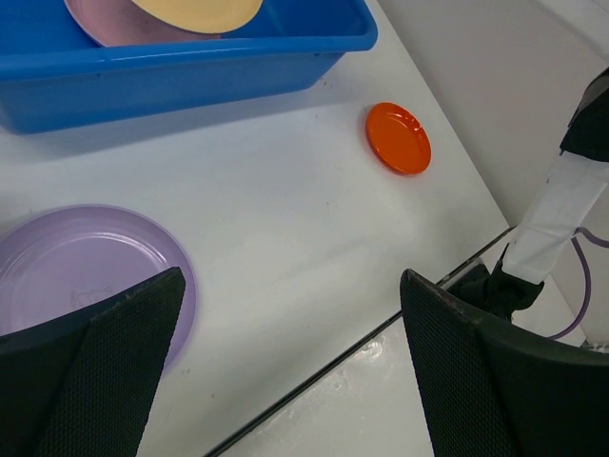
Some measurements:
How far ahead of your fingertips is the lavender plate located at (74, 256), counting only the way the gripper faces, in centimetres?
13.8 cm from the fingertips.

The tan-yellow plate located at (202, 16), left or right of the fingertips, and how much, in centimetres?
That's 11.2 cm left.

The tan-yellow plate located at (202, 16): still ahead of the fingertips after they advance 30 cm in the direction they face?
yes

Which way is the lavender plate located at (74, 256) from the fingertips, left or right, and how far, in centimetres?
About 23.1 cm left.

